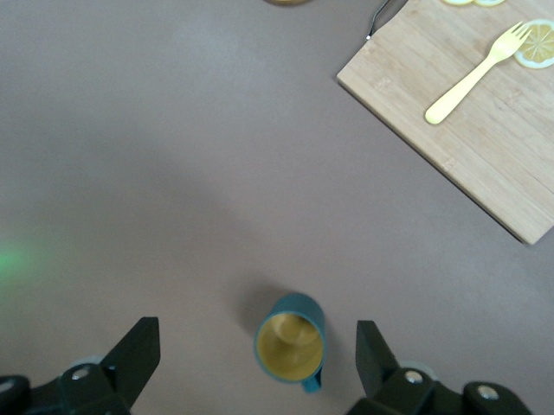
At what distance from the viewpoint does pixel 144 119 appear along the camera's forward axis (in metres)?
0.505

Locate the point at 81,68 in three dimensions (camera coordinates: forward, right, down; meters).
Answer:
(0.520, -0.310, -0.223)

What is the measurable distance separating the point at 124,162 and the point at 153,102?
0.101 meters

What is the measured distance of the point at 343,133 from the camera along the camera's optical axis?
46.1cm

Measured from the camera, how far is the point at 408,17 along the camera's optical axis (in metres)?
0.431

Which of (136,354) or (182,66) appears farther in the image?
(182,66)

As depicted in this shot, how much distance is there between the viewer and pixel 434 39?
1.399ft

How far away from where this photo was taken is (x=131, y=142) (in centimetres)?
50.9

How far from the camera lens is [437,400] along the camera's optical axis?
0.327 feet

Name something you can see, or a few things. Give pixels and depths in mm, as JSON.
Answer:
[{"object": "cup", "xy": [292, 348], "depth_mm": 454}]

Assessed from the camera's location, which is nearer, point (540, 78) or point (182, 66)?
point (540, 78)

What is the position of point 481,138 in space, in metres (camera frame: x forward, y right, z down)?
(0.420, 0.255, -0.092)

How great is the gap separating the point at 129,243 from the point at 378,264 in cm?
36.9

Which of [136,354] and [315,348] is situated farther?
[315,348]

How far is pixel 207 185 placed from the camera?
19.34 inches

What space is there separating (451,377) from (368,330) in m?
0.401

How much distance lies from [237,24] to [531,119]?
0.411m

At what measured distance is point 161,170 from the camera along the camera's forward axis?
50.2 cm
